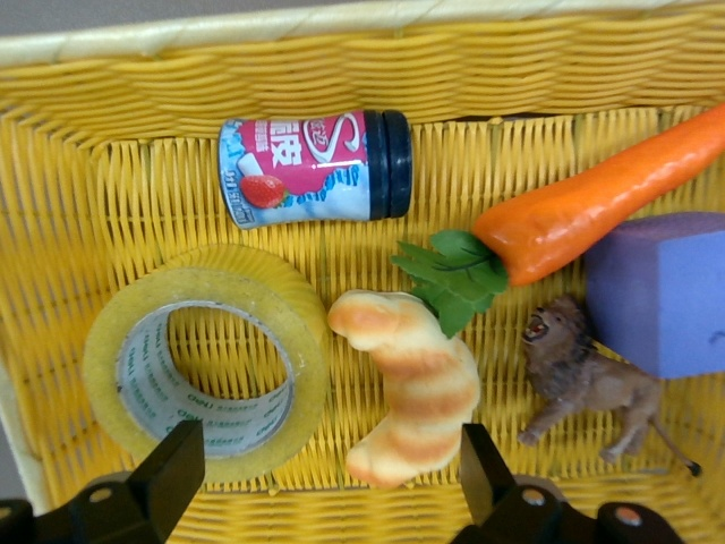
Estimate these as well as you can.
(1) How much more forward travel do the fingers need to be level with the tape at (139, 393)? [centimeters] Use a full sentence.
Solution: Only counting the approach direction, the tape at (139, 393) is forward of the fingertip plane by 4.9 cm.
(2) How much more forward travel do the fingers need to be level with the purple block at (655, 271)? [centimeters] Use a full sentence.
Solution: Only counting the approach direction, the purple block at (655, 271) is forward of the fingertip plane by 2.5 cm.
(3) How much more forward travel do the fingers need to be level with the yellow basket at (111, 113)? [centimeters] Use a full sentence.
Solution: Only counting the approach direction, the yellow basket at (111, 113) is forward of the fingertip plane by 4.3 cm.
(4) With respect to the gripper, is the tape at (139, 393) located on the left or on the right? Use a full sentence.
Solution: In this image, the tape at (139, 393) sits on the gripper's left.
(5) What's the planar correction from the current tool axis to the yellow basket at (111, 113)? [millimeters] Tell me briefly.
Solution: The gripper should go 100 mm left and 126 mm up.
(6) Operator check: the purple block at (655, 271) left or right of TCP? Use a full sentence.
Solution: Relative to the gripper, the purple block at (655, 271) is on the right.
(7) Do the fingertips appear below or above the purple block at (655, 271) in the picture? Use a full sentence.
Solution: In the picture, the fingertips are below the purple block at (655, 271).
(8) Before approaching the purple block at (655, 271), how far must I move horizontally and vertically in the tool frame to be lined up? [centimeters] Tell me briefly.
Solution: You'd move 13.3 cm right and 5.8 cm up.
